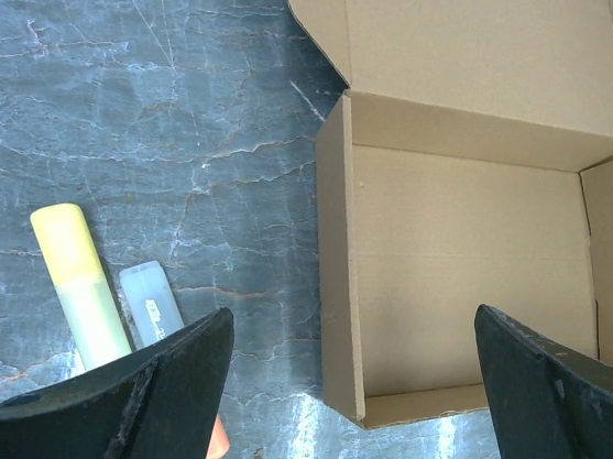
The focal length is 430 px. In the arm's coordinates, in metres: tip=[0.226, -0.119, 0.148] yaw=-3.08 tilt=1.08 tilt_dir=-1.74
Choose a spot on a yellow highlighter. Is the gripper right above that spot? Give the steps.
Yellow highlighter: pixel (59, 226)
Going straight down, the gripper lands at: (271, 326)
Offset right in the image ≈ -0.116 m
Offset up in the image ≈ 0.051 m
Image right, in the arm's axes = (cos(yaw), sin(yaw)) = (cos(-3.08), sin(-3.08)) = (-0.998, -0.062)
Image up, in the arm's axes = (-sin(yaw), cos(yaw)) = (0.062, -0.998)
Move = offset right · image right + offset up · image up = -0.116 · (-0.998, -0.062) + 0.051 · (0.062, -0.998) = (0.119, -0.044) m
Goal = tip + move = (0.226, -0.119) + (0.119, -0.044) = (0.345, -0.163) m
Length of the move = √(0.119² + (-0.044)²) = 0.127 m
Lined up (within 0.02 m)? 0.127 ≥ 0.02, so no
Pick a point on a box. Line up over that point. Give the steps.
Box: pixel (485, 176)
Going straight down, the gripper lands at: (271, 326)
Offset right in the image ≈ 0.171 m
Offset up in the image ≈ 0.122 m
Image right, in the arm's axes = (cos(yaw), sin(yaw)) = (cos(-3.08), sin(-3.08)) = (-0.998, -0.062)
Image up, in the arm's axes = (-sin(yaw), cos(yaw)) = (0.062, -0.998)
Move = offset right · image right + offset up · image up = 0.171 · (-0.998, -0.062) + 0.122 · (0.062, -0.998) = (-0.163, -0.132) m
Goal = tip + move = (0.226, -0.119) + (-0.163, -0.132) = (0.063, -0.251) m
Length of the move = √((-0.163)² + (-0.132)²) = 0.210 m
Already lined up (within 0.02 m)? 0.210 ≥ 0.02, so no
